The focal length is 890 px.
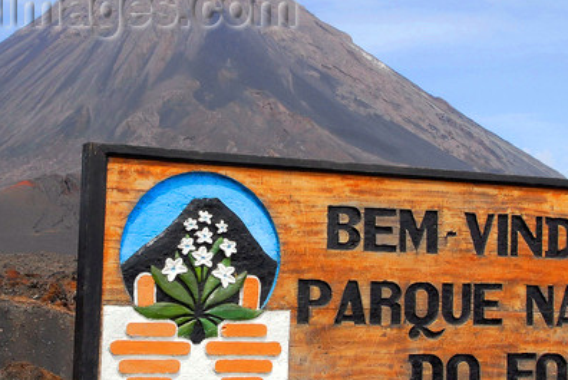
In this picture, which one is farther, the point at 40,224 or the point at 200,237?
the point at 40,224

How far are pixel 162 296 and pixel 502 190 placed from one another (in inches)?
59.5

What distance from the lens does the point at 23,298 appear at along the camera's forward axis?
17279 mm

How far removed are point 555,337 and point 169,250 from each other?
1.69 m

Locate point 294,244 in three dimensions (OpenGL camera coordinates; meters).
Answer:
(0.04, -0.21, -3.42)

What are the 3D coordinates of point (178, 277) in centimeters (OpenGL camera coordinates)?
(-38, -32, -322)

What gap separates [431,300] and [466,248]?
27 centimetres

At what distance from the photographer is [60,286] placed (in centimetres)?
1972

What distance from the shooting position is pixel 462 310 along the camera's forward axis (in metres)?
3.66

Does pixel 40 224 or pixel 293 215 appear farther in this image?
pixel 40 224

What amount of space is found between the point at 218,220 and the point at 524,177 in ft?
4.49

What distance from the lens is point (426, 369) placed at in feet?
11.7

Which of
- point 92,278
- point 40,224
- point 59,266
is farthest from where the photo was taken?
point 40,224

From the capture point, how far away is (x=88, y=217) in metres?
3.14

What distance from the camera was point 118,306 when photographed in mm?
3154

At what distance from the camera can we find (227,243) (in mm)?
3302

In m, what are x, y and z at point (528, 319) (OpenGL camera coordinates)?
(1.02, -0.54, -3.74)

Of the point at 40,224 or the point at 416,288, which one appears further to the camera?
the point at 40,224

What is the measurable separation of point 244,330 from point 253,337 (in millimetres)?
44

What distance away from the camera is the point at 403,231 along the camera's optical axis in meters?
3.61

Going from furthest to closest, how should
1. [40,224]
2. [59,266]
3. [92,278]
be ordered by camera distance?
[40,224]
[59,266]
[92,278]

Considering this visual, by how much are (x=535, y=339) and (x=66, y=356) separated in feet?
39.6

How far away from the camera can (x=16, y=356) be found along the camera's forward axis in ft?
46.5
